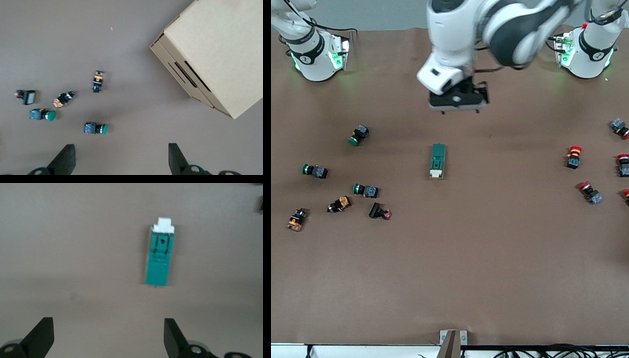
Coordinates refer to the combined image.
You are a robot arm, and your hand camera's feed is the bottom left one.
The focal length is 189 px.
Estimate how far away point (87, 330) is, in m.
0.44
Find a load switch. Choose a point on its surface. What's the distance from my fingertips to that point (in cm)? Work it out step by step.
Where the fingertips would meet: at (108, 328), depth ≈ 16.4 cm
Load switch: at (160, 258), depth ≈ 38.0 cm
Forward = object depth - fingertip depth = 38.0 - 16.4 = 21.6 cm
Right of the fingertips ≈ 9.1 cm
Down from the fingertips ≈ -6.1 cm
Distance = sqrt(forward^2 + right^2 + down^2) = sqrt(21.6^2 + 9.1^2 + (-6.1)^2) = 24.2 cm
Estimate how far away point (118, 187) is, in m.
0.40
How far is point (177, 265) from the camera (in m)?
0.41
